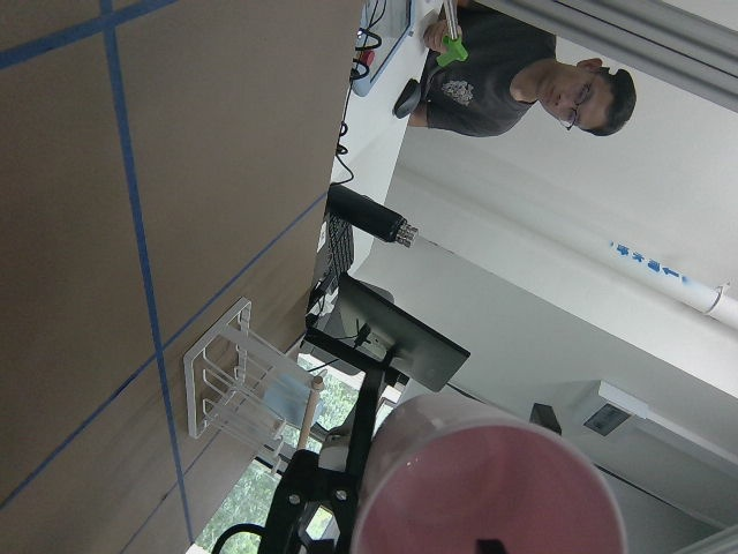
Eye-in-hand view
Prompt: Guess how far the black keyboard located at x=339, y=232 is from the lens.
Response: The black keyboard located at x=339, y=232 sits about 1.385 metres away.

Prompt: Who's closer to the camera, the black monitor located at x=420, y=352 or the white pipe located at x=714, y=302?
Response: It looks like the black monitor is nearer.

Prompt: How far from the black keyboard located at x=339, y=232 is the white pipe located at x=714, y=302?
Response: approx 1.953 metres

